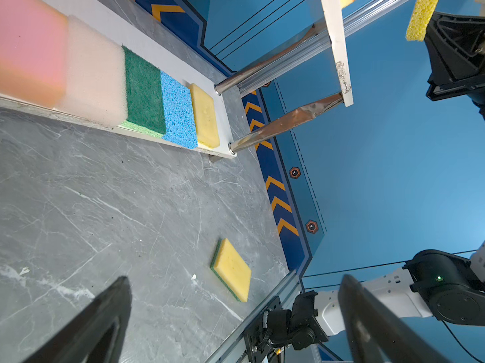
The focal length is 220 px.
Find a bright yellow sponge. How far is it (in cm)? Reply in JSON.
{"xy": [203, 101], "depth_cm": 47.1}
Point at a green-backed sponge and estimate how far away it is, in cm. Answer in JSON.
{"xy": [145, 120], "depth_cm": 31.6}
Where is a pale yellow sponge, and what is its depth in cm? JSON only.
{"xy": [229, 267], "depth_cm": 47.4}
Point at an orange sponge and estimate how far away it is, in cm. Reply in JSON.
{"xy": [10, 51], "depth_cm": 19.3}
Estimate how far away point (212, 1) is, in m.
0.627
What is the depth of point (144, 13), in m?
0.575
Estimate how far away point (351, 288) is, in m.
0.087
